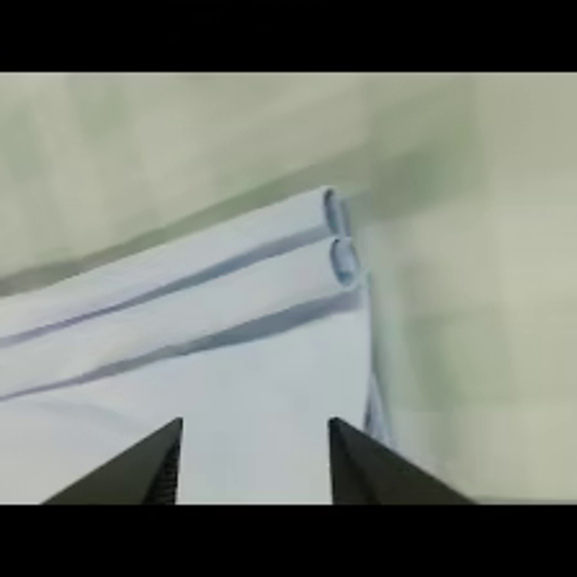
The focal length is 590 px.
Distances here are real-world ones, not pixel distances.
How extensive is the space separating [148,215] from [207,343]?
0.07m

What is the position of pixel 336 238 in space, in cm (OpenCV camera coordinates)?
(3.4, -3.2, 23.3)

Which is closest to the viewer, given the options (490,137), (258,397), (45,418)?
(490,137)

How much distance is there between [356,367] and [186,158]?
12.3 centimetres

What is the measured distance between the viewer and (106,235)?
324 mm

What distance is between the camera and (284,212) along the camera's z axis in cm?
24.8

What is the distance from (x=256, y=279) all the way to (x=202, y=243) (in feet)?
0.11

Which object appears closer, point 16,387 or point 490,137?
point 490,137

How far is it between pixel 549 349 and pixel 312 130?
0.392 ft

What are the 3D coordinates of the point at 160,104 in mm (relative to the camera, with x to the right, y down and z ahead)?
(-41, -99, 270)

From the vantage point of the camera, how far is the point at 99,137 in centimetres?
30.2

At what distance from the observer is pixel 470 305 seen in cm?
21.9

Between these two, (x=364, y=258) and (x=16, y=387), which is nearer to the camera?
(x=364, y=258)

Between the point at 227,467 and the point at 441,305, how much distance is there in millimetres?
157

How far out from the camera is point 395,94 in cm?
20.8

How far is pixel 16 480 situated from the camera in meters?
0.47

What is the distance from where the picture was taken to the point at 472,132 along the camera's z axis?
198 millimetres

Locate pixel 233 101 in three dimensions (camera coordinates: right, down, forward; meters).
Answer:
(-0.007, -0.092, 0.247)

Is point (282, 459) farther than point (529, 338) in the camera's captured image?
Yes

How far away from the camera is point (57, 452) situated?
0.42m

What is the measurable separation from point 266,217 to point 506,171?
97 mm

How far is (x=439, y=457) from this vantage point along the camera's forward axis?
0.817ft

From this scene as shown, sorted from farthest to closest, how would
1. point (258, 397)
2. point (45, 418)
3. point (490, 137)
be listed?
point (45, 418) → point (258, 397) → point (490, 137)
